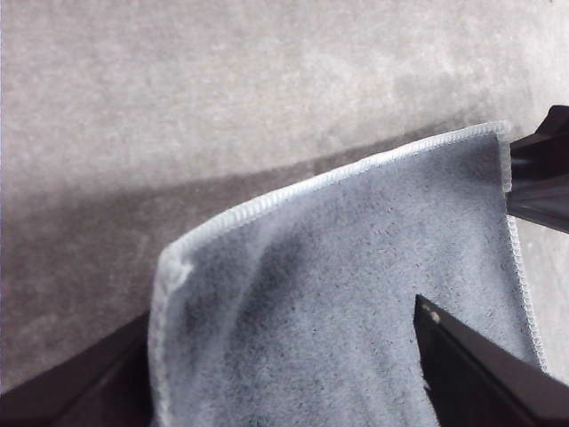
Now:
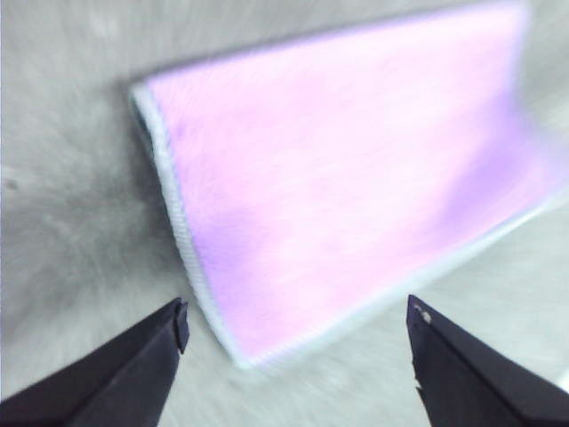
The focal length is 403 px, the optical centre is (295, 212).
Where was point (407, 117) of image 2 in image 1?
out of view
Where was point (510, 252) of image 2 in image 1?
out of view
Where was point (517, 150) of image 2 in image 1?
out of view
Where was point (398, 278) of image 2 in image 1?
out of view
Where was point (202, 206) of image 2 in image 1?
out of view
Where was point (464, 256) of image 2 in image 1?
out of view
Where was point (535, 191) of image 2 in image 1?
out of view
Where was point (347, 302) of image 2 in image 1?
out of view
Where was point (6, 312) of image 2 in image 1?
out of view
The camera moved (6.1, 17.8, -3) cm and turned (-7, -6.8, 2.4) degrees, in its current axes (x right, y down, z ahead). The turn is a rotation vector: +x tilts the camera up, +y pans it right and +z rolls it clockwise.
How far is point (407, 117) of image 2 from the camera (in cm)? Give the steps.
Same point in image 1: out of view, so can't triangulate
Depth by eye ≈ 22.9 cm
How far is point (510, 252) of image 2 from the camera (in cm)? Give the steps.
Same point in image 1: out of view, so can't triangulate
Depth by eye ≈ 28.5 cm
